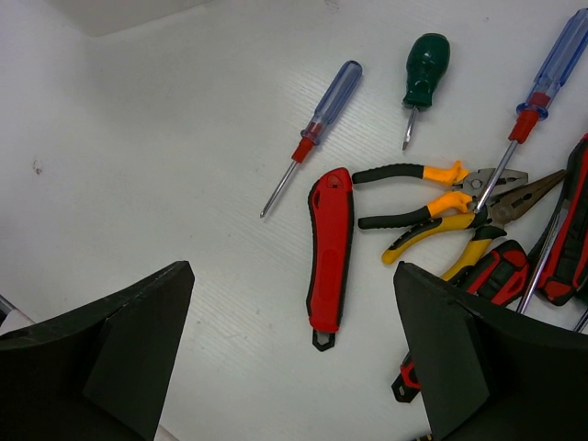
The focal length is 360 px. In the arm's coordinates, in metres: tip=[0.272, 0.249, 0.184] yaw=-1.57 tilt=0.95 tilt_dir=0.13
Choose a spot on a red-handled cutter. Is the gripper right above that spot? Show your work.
Red-handled cutter: at (330, 251)
Spot straight below the gripper: (327, 259)
Gap right in the image ≈ 0.003 m
Gap up in the image ≈ 0.006 m
Image right, in the arm's axes = (cos(yaw), sin(yaw)) = (cos(-1.57), sin(-1.57)) = (0.001, -1.000)
Image up, in the arm's axes = (-sin(yaw), cos(yaw)) = (1.000, 0.001)
Move = gap right × image right + gap up × image up = 0.003 × (0.001, -1.000) + 0.006 × (1.000, 0.001) = (0.006, -0.003) m
Target = tip + move = (0.272, 0.249) + (0.006, -0.003) = (0.278, 0.246) m
Length of the move = √(0.006² + (-0.003)²) = 0.007 m
Lined up (within 0.02 m)? 0.007 < 0.02, so yes
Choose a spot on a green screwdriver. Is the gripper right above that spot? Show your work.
Green screwdriver: at (424, 67)
Spot straight below the gripper: (327, 259)
Gap right in the image ≈ 0.083 m
Gap up in the image ≈ 0.156 m
Image right, in the arm's axes = (cos(yaw), sin(yaw)) = (cos(-1.57), sin(-1.57)) = (0.001, -1.000)
Image up, in the arm's axes = (-sin(yaw), cos(yaw)) = (1.000, 0.001)
Move = gap right × image right + gap up × image up = 0.083 × (0.001, -1.000) + 0.156 × (1.000, 0.001) = (0.156, -0.083) m
Target = tip + move = (0.272, 0.249) + (0.156, -0.083) = (0.428, 0.166) m
Length of the move = √(0.156² + (-0.083)²) = 0.177 m
Lined up (within 0.02 m)? 0.177 ≥ 0.02, so no
